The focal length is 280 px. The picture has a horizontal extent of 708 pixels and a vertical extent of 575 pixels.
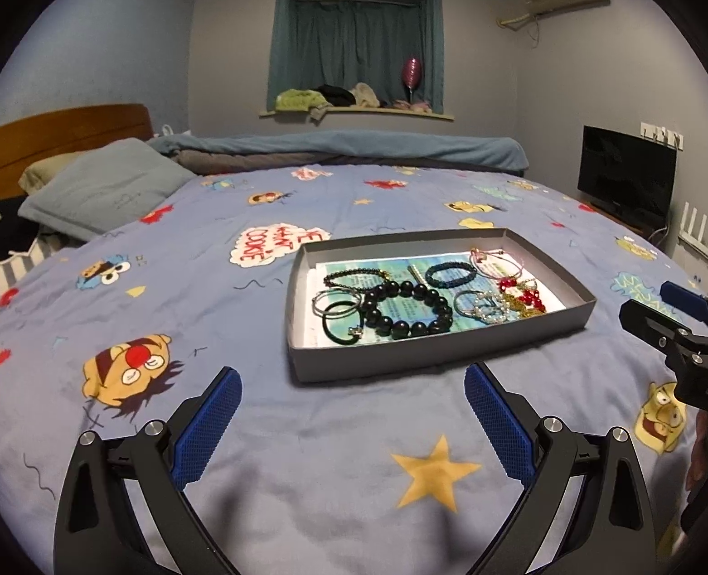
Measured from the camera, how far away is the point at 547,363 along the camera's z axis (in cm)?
18.7

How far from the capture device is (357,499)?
0.119m

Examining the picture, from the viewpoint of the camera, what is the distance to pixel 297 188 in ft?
2.375

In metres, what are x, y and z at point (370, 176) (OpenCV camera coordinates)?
(0.054, -0.370, 0.881)

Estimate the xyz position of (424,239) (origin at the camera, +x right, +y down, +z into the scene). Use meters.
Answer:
(0.092, -0.063, 0.356)

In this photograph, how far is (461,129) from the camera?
6.710ft

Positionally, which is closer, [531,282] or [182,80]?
[531,282]

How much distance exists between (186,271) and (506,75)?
2884mm

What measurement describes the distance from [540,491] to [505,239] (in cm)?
38.3

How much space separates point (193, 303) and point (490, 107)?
271.0cm

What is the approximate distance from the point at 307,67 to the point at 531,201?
2.553m

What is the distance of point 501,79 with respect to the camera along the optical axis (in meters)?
1.749

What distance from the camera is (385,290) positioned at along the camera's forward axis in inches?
11.13

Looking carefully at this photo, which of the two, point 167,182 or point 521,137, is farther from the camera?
point 521,137

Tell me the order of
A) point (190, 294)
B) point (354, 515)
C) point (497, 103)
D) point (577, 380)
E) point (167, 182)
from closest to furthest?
point (354, 515)
point (577, 380)
point (190, 294)
point (167, 182)
point (497, 103)

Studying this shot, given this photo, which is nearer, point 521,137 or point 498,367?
point 498,367

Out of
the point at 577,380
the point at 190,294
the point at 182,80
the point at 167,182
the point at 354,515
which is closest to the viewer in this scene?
the point at 354,515

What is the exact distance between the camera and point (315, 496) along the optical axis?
0.118 m

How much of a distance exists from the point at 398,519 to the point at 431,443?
0.053 meters

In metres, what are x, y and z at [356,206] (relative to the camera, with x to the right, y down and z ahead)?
(0.004, -0.171, 0.574)

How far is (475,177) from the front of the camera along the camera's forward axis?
3.130ft

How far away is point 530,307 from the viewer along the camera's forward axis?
0.256m

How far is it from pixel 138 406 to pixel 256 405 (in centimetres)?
10.2
